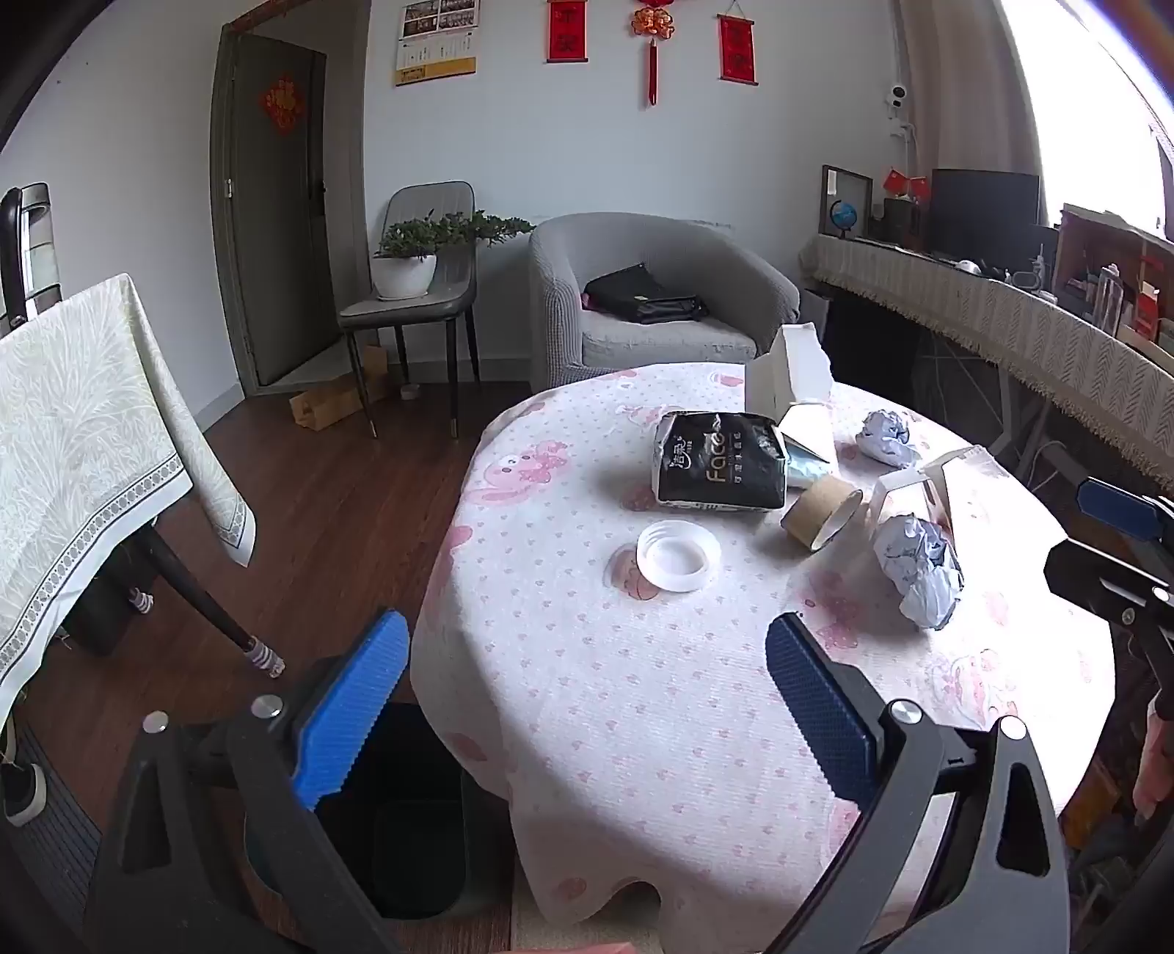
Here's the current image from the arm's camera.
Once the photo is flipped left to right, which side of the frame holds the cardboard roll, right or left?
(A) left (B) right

(A)

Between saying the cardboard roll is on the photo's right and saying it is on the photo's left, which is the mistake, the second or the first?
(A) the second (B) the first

(A)

